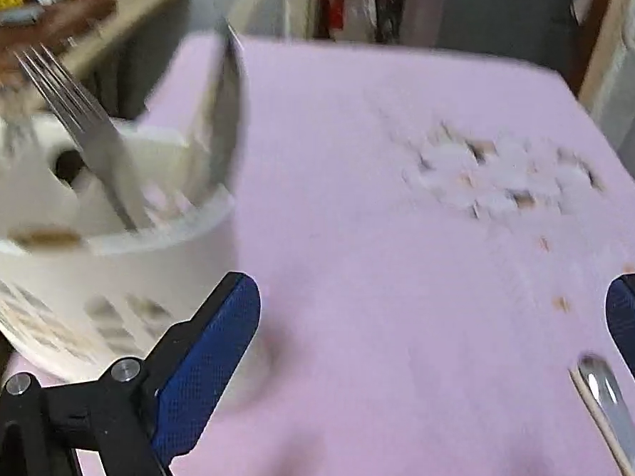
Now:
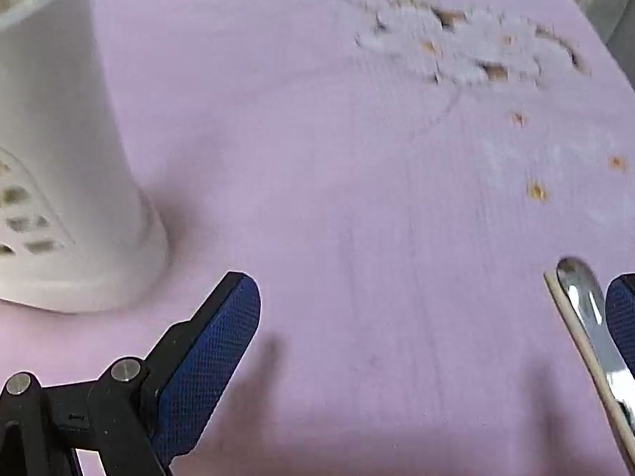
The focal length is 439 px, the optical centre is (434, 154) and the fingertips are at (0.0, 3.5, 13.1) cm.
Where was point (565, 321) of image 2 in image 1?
[587, 407]
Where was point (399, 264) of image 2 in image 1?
[452, 373]
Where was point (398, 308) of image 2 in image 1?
[453, 407]
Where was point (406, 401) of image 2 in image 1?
out of view
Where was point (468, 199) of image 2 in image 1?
[506, 318]
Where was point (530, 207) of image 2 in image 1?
[557, 319]
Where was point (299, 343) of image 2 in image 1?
[366, 440]
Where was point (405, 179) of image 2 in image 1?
[456, 303]
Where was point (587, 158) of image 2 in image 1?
[604, 271]
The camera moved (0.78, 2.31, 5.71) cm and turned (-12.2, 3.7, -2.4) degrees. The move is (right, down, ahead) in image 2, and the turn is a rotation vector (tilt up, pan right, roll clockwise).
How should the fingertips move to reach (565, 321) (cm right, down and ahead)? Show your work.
In image 1: (587, 407)
Lens distortion: too large to triangulate
Depth ≈ 18.4 cm
Right of the camera ≈ 6.0 cm
Down from the camera ≈ 7.6 cm
From the fingertips = (right, down, depth) - fingertips = (6.0, 7.6, 18.4) - (0.0, 3.5, 13.1) = (6.0, 4.1, 5.3) cm
Would the fingertips close on that exact spot? no
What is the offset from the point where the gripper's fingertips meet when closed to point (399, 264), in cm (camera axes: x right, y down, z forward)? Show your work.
In image 1: (452, 373)
Lens distortion: too large to triangulate
Depth ≈ 18.4 cm
Right of the camera = (x - centre x) × depth / focal length = (399 - 434) × 18.4 / 439 = -1.5 cm
Down from the camera = (y - centre y) × depth / focal length = (264 - 154) × 18.4 / 439 = 4.6 cm
From the fingertips = (right, down, depth) - fingertips = (-1.5, 4.6, 18.4) - (0.0, 3.5, 13.1) = (-1.5, 1.1, 5.3) cm
Would the fingertips close on that exact spot? no
